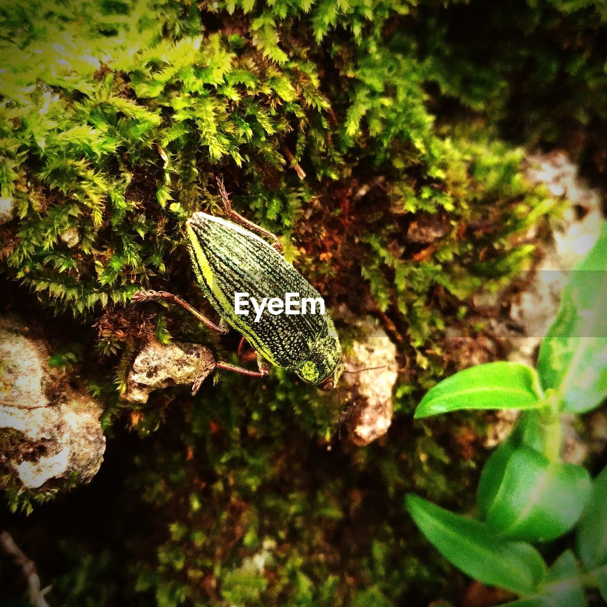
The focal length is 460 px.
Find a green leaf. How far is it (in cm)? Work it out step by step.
Position in the image: (479, 548)
Endpoints: (407, 507), (541, 583)
Apparent size = √((541 − 407)² + (583 − 507)²) = 154 px
Actual size ≈ 1.6 cm
Depth = focal length × actual size ÷ apparent size = 460 × 1.6 ÷ 154 = 4.8 cm
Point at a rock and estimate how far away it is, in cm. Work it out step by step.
Position in the image: (370, 385)
Endpoints: (365, 444), (374, 324)
Apparent size = √((374 − 365)² + (444 − 324)²) = 120 px
Actual size ≈ 1.4 cm
Depth = focal length × actual size ÷ apparent size = 460 × 1.4 ÷ 120 = 5.4 cm
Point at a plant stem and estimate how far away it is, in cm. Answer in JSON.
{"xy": [552, 428], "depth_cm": 4.6}
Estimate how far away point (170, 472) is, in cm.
5.8
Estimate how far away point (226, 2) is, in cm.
4.4
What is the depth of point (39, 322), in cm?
4.6
